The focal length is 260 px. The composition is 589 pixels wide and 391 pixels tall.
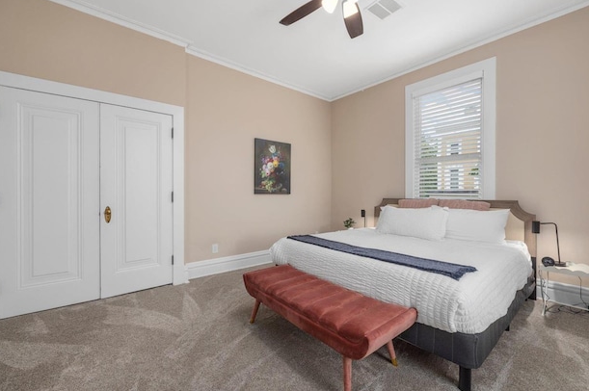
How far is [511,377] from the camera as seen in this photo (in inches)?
61.0

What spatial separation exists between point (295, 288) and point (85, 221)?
2265mm

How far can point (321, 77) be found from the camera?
423 centimetres

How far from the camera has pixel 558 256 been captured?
254cm

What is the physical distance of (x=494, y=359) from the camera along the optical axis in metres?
1.72

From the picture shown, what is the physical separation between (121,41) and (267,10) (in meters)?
1.61

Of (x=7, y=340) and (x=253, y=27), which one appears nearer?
(x=7, y=340)

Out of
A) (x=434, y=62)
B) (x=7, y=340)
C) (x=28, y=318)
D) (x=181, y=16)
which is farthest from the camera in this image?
(x=434, y=62)

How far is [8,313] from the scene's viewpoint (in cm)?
233

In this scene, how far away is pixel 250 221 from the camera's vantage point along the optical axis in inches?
158

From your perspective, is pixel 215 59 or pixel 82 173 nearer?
pixel 82 173

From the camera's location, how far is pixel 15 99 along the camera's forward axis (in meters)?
2.35

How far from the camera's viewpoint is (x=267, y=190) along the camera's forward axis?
4196mm

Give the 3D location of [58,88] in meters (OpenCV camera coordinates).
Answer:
(-2.22, -1.01, 2.52)

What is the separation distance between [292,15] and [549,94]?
2.72 meters

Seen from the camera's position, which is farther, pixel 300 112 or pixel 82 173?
pixel 300 112

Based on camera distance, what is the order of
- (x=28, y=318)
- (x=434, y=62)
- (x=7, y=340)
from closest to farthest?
1. (x=7, y=340)
2. (x=28, y=318)
3. (x=434, y=62)

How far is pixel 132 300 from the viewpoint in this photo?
8.87 ft

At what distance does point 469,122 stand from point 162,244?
404cm

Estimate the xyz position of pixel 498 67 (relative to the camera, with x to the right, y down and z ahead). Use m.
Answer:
(2.34, -1.46, 3.02)

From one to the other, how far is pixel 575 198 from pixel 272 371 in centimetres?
318

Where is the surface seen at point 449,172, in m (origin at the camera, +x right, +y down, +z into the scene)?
(2.06, -0.30, 3.49)

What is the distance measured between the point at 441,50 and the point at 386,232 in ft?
7.99
